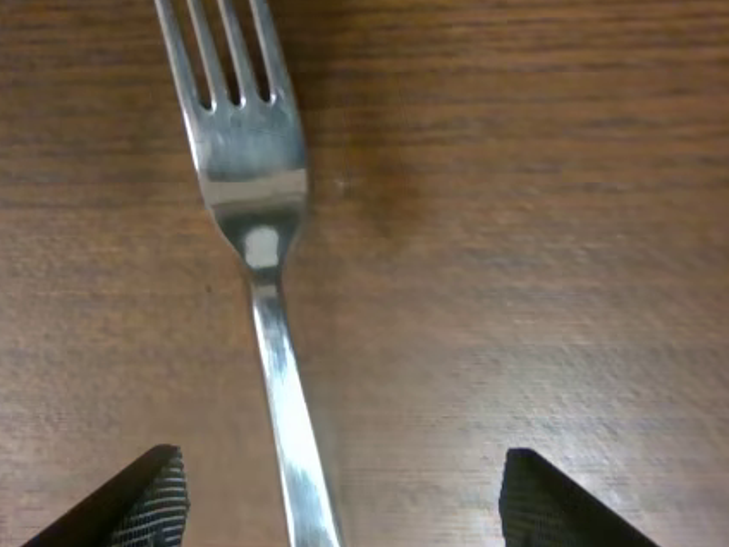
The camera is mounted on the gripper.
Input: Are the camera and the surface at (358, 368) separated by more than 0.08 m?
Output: yes
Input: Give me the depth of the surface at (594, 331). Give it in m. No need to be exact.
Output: 0.14 m
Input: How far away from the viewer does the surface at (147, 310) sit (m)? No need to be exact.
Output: 0.14 m
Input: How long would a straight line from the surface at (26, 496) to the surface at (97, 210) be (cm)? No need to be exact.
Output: 9 cm
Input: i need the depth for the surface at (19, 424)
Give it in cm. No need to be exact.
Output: 15 cm
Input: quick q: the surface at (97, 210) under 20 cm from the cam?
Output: yes
